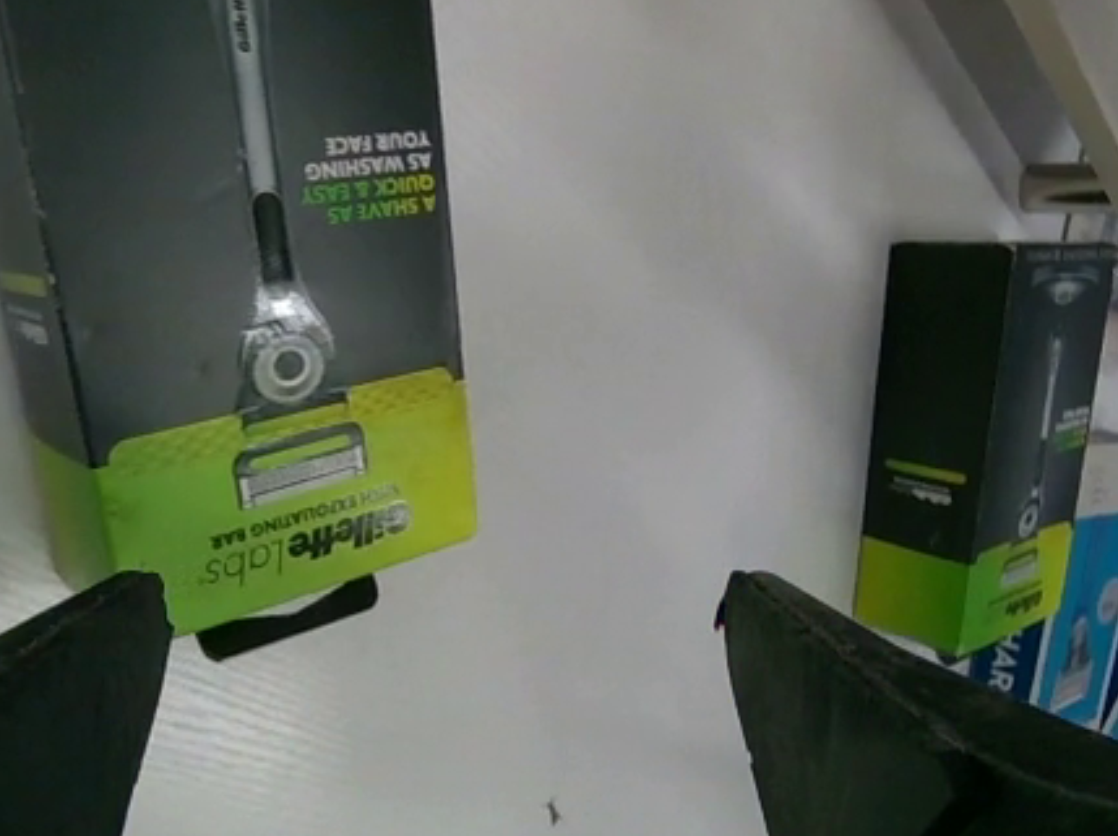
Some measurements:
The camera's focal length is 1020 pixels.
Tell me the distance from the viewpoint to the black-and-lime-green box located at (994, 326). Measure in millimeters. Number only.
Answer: 415
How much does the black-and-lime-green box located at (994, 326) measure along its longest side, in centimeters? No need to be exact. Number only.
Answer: 17
